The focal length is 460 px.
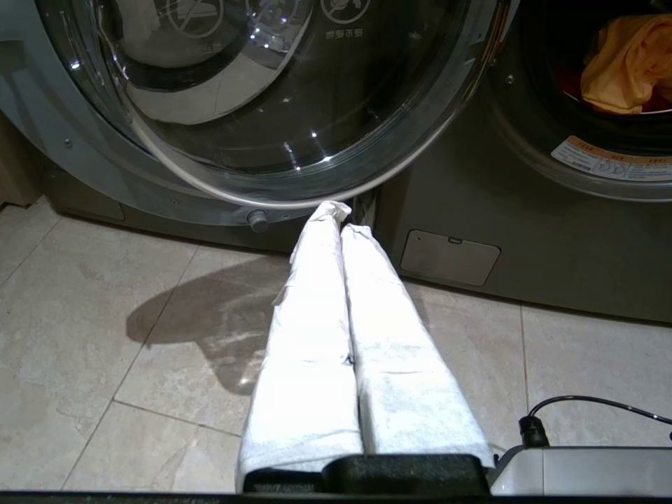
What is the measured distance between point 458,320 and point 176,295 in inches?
21.94

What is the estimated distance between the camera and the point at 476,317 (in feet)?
3.005

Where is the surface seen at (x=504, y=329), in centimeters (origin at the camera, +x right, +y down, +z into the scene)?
(31.9, 14.8, 90.1)

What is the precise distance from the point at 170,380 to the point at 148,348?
0.082 meters

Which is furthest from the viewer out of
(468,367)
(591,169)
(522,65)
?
(468,367)

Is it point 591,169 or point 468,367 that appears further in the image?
point 468,367

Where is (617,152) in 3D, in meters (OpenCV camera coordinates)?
(0.410, -0.146, 0.705)

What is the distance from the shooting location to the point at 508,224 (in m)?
0.793

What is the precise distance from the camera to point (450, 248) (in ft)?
2.810

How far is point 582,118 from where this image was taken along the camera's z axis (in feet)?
2.327

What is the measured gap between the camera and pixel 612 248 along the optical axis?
79.7 cm

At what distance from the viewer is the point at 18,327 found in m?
0.807

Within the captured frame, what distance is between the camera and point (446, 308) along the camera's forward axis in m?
0.923

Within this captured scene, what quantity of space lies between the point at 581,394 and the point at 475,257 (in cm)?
29.4

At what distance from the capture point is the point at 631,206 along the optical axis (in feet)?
2.389

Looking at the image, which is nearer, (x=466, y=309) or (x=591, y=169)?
(x=591, y=169)

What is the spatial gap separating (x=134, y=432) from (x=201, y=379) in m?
0.136

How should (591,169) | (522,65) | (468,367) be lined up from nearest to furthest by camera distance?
(522,65)
(591,169)
(468,367)

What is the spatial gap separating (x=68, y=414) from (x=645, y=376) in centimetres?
100.8

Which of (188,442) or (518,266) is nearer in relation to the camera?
(188,442)

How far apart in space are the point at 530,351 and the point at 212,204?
2.152ft

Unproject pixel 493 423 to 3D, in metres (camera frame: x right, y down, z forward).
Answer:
(0.258, 0.283, 0.772)

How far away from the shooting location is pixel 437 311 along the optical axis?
0.918m
